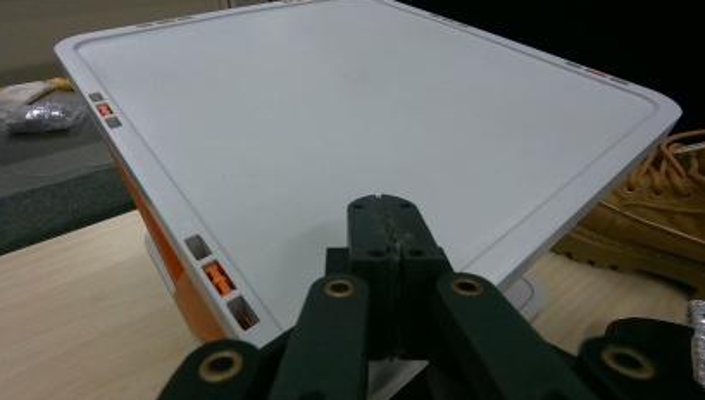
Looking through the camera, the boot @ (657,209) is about 28.9 centimeters away.
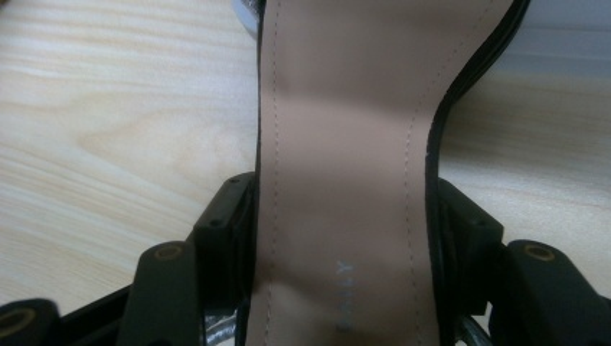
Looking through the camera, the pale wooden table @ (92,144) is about 15.3 centimeters away.
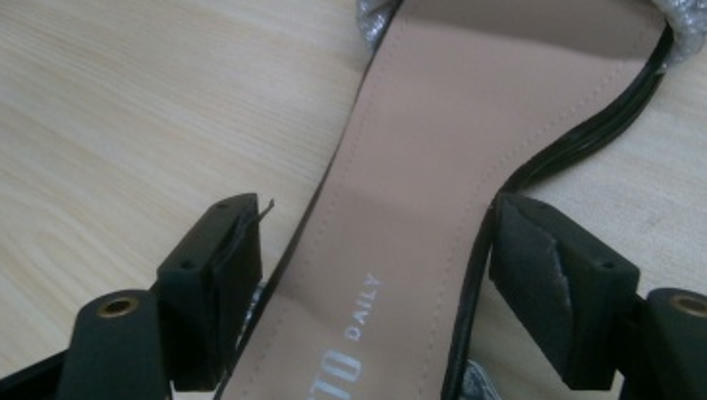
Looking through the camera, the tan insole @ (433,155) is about 12.4 centimeters away.
